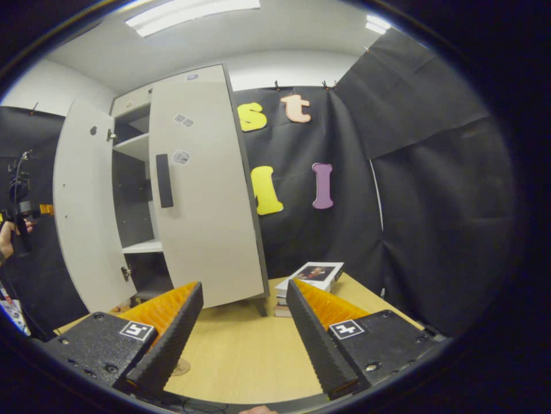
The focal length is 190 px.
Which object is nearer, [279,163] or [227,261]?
[227,261]

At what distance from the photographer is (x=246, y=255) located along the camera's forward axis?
0.497 m

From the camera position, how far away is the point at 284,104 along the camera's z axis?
3.575 ft

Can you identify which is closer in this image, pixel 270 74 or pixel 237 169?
pixel 237 169

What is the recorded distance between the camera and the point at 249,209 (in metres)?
0.505

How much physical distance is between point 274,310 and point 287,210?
2.028 feet

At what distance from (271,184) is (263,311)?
2.405 ft

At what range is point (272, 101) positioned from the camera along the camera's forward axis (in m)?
1.095

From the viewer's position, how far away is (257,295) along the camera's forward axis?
0.512 meters

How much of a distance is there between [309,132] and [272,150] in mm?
290

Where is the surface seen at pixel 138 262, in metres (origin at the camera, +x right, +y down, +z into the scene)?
(-0.537, 0.255, 0.551)

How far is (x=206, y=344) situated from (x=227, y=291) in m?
0.208

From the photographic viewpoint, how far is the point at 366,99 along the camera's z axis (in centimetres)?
86.4

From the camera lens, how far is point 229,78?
0.521 metres

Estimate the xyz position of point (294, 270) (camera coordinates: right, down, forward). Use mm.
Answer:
(130, 435, 1064)

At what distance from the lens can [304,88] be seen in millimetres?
1123

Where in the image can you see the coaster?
(182, 367)

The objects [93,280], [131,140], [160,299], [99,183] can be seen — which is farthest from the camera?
[131,140]
